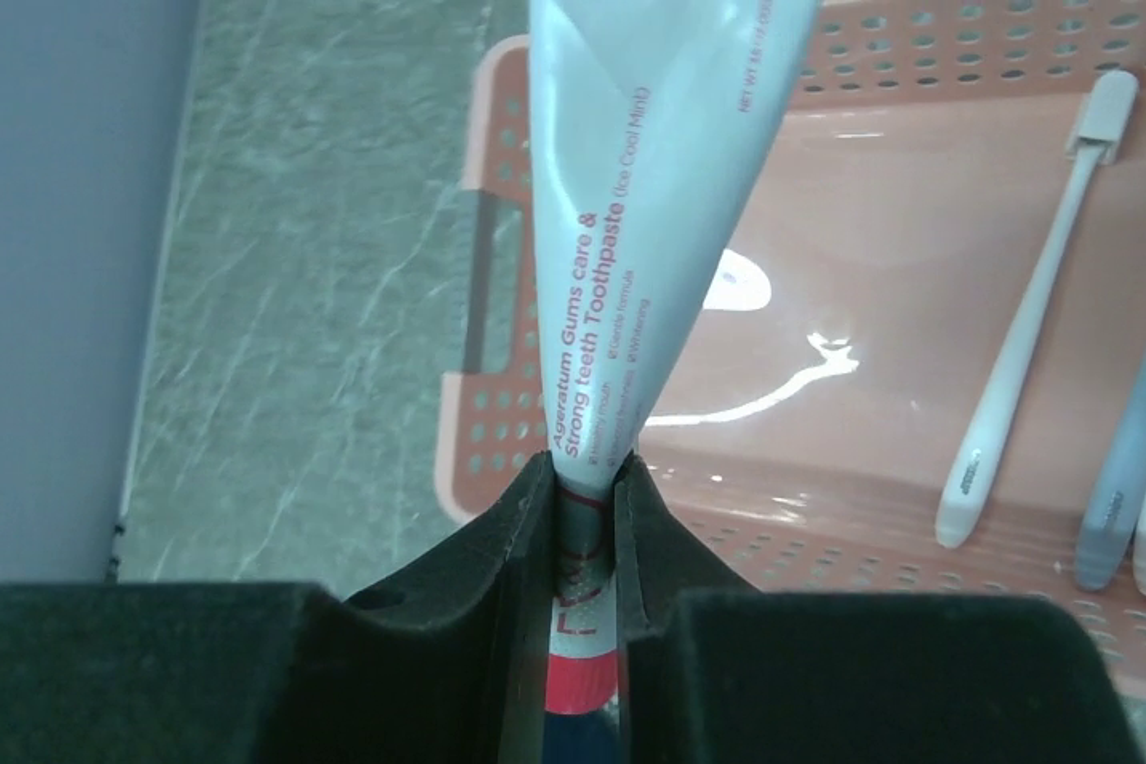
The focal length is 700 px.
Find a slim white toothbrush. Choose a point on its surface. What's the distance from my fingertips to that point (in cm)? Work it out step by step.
Where the fingertips would meet: pixel (587, 468), depth ≈ 14.9 cm
Slim white toothbrush: pixel (1108, 104), depth ≈ 24.8 cm
Ahead = object depth - fingertip depth = 24.8 - 14.9 = 9.9 cm
Right of the fingertips ≈ 18.4 cm
Down from the fingertips ≈ -11.8 cm
Straight-line distance = √(ahead² + right² + down²) = √(9.9² + 18.4² + (-11.8)²) = 24.0 cm
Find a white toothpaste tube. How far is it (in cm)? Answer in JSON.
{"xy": [665, 76], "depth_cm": 11.2}
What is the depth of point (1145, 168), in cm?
25.7
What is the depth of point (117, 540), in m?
0.602
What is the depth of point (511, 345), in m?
0.332
